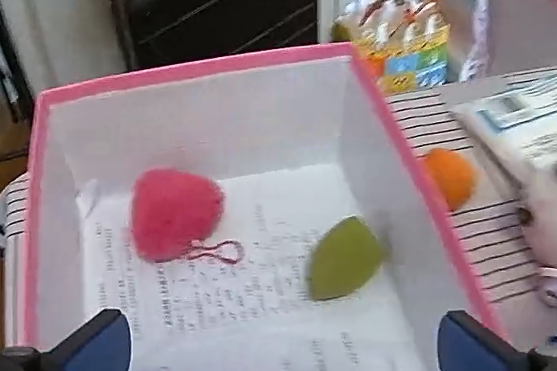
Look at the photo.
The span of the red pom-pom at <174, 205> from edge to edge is 0.059 m.
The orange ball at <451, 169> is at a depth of 0.406 m.
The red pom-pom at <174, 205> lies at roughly 0.382 m from the camera.
